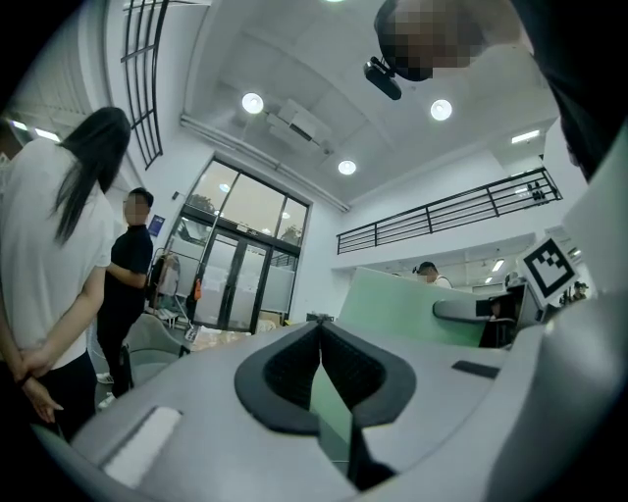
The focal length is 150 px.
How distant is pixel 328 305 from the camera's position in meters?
4.34

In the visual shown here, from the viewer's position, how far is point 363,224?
4358mm

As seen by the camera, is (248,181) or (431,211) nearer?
(431,211)

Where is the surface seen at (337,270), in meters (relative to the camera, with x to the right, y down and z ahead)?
(0.678, 0.650, 4.726)

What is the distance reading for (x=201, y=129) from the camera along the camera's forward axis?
8.318 ft

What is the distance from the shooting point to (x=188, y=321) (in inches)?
85.51

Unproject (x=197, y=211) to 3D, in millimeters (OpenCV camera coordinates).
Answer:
(-2739, -901, 2846)

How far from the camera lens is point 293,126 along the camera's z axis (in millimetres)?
2566

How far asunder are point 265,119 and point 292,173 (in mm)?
1762

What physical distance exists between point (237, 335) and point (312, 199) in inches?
170.05

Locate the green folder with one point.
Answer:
(407, 309)

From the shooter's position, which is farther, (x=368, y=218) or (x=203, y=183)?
(x=368, y=218)

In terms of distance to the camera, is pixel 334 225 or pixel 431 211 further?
pixel 334 225

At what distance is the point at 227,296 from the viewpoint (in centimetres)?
299.2

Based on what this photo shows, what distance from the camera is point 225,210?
332.1cm

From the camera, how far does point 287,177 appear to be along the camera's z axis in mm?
4178

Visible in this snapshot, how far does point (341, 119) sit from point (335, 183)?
230.3 cm

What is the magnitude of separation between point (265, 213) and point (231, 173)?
5.034 feet
